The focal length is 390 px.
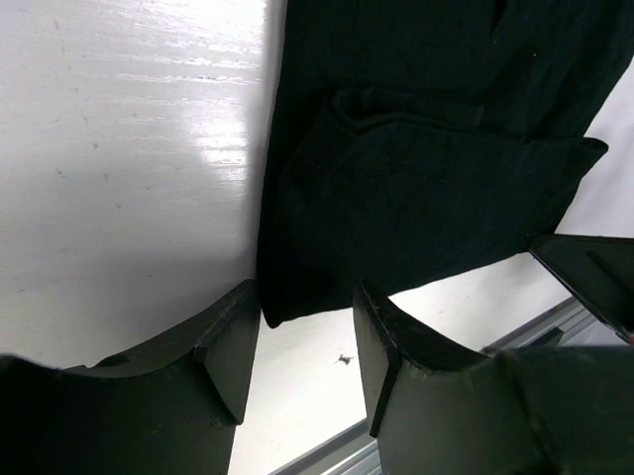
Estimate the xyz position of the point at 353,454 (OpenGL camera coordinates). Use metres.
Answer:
(0.024, -0.151, -0.274)

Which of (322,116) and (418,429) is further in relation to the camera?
(322,116)

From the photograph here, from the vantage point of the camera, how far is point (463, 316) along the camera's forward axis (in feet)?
0.96

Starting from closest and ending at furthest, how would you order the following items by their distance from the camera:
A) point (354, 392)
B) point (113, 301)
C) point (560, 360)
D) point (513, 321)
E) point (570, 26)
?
1. point (560, 360)
2. point (113, 301)
3. point (570, 26)
4. point (354, 392)
5. point (513, 321)

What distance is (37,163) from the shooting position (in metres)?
0.09

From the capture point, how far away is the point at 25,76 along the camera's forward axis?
8.4 cm

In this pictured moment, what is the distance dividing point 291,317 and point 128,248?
7.2cm

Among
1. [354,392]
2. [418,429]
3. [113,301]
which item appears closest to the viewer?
[418,429]

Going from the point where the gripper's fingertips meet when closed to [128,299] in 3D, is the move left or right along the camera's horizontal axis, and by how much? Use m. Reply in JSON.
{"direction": "left", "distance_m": 0.055}

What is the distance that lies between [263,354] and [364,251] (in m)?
0.07

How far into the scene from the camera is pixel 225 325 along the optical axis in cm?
10.2

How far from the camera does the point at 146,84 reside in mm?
99

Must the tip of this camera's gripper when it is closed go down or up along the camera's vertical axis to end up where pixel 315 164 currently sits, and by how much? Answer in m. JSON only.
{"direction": "up", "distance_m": 0.043}

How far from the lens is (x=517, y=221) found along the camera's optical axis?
9.53 inches

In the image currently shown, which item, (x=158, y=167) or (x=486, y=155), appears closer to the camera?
(x=158, y=167)

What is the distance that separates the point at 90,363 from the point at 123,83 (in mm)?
88

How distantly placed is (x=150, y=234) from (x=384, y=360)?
0.08 meters

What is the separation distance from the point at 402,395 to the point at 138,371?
47 mm

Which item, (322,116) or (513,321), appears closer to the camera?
(322,116)

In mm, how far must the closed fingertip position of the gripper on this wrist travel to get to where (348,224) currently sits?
30

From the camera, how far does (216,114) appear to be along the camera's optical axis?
0.371ft

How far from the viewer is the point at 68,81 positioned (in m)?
0.09

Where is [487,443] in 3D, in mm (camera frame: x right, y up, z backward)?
(19, -23, -44)

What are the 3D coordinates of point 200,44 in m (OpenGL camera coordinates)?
(-0.032, 0.053, -0.102)

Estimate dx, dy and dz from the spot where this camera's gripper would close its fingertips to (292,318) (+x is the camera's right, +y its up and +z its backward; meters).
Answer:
(-0.006, -0.016, -0.015)

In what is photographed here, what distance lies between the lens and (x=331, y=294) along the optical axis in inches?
6.71

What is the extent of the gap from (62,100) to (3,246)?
40mm
